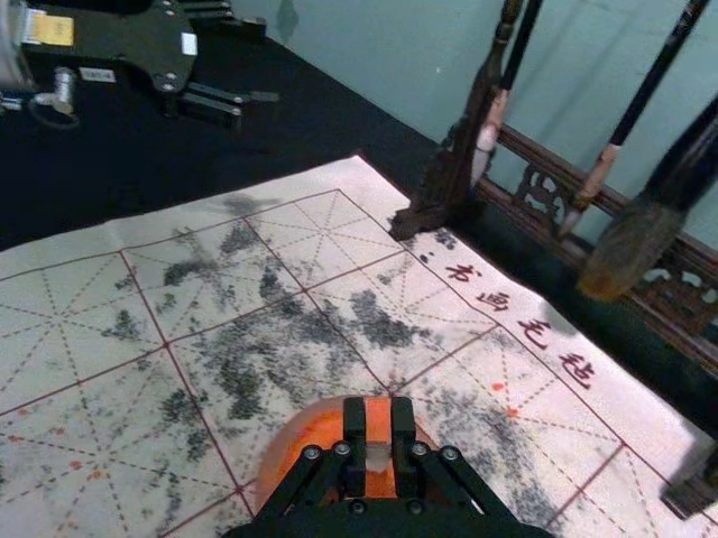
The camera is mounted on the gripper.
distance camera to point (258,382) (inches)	10.3
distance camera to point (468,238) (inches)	15.3
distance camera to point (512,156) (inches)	16.5
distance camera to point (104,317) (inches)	11.0
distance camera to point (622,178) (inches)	14.5
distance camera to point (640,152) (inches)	13.9
